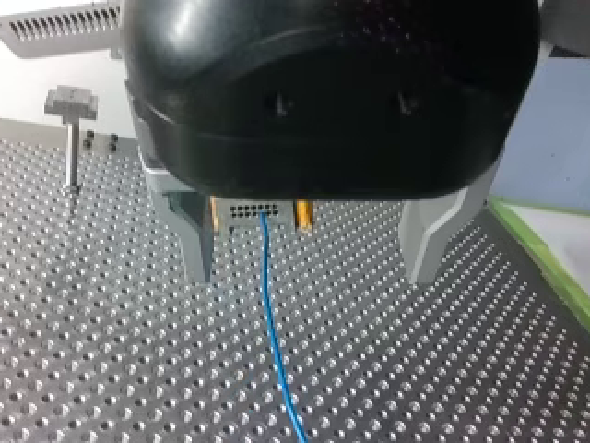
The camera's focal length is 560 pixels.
<question>What's the distance to the clip-topped post near column 72, row 139 from the camera position in metres?</question>
<answer>0.557 meters</answer>
<question>What's the camera's distance to the spot at pixel column 388, row 264 in metres?</question>
<answer>0.620 meters</answer>
<question>Which of the spot at pixel column 507, row 239 and the spot at pixel column 389, row 275 is at the greater distance from the camera?</question>
<answer>the spot at pixel column 507, row 239</answer>
